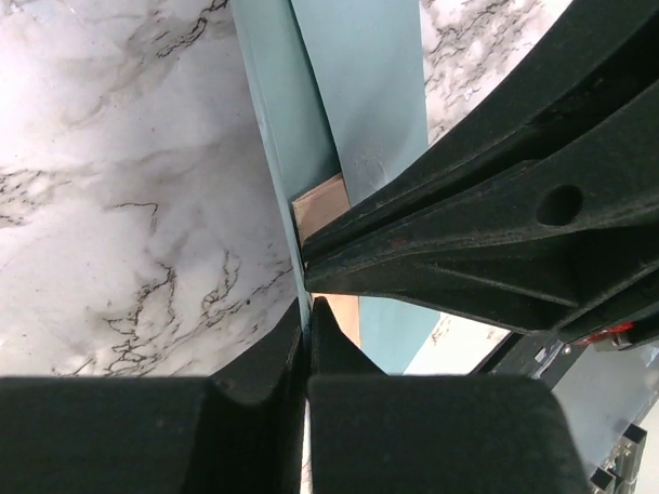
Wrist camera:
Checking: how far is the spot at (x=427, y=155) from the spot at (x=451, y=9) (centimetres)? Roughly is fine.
approx. 14 cm
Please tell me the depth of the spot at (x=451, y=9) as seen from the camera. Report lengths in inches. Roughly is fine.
approx. 8 in
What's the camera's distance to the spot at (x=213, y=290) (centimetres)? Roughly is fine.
approx. 18 cm
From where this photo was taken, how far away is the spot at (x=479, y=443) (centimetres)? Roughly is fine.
approx. 3 cm
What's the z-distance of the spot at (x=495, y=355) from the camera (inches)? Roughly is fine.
approx. 14 in
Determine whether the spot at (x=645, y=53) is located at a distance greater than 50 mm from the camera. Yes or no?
yes
